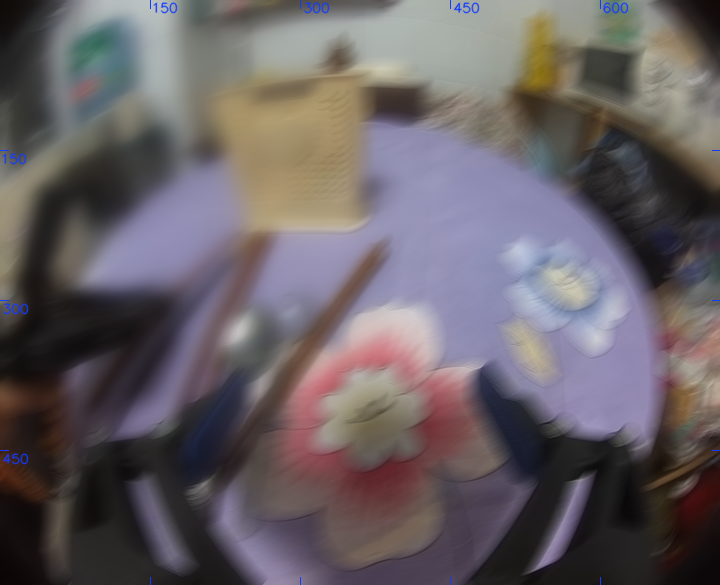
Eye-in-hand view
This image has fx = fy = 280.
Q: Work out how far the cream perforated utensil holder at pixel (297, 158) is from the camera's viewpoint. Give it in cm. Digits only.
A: 21.6
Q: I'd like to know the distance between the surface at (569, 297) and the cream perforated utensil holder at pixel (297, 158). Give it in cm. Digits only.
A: 27.1
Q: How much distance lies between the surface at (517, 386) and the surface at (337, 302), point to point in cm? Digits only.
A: 13.6
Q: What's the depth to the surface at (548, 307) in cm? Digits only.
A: 19.2
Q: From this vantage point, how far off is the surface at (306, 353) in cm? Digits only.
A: 16.8
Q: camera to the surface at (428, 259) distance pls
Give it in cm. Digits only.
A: 23.4
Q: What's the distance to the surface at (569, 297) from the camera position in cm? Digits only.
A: 19.8
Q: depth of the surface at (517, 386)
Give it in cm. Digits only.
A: 14.8
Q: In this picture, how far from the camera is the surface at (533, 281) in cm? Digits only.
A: 21.4
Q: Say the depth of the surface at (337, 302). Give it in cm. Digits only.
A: 19.6
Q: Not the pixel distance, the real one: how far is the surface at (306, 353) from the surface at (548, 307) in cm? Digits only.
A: 19.3
